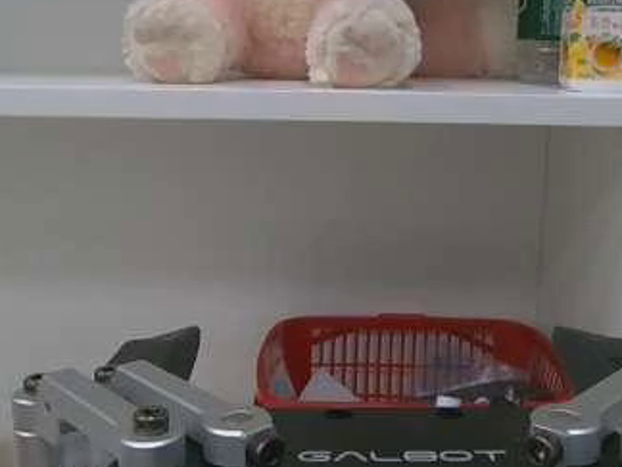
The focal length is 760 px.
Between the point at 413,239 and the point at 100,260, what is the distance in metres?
0.30

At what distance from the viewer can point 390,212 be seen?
71.7cm

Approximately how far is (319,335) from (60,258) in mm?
260

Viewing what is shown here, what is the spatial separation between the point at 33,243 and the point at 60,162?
8.5 centimetres

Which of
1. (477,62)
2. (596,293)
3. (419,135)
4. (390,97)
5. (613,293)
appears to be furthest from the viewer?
(419,135)

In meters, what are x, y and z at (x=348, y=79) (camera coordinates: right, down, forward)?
(0.024, -0.097, 0.470)

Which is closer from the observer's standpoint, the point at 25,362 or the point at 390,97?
the point at 390,97

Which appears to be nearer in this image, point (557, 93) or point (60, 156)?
point (557, 93)

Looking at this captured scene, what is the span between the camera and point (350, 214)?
2.359 feet

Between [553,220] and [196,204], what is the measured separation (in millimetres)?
330

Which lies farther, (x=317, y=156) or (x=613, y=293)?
(x=317, y=156)

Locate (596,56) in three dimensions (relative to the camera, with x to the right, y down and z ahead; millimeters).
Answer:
(182, -113, 469)

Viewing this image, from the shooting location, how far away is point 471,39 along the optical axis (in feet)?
1.99

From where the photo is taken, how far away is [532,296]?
73.2 cm

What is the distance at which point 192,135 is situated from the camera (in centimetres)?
70.5

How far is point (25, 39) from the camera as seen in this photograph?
2.261 ft

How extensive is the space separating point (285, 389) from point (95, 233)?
0.772 ft

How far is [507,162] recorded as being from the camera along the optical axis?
0.70 m

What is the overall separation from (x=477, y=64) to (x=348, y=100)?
0.20 m

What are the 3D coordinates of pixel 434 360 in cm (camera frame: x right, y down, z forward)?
(11.9, 12.0, 73.2)

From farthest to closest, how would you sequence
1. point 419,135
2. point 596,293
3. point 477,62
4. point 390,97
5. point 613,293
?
point 419,135 > point 477,62 > point 596,293 > point 613,293 > point 390,97

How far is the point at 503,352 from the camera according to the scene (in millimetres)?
721

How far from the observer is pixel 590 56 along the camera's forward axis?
0.47 meters
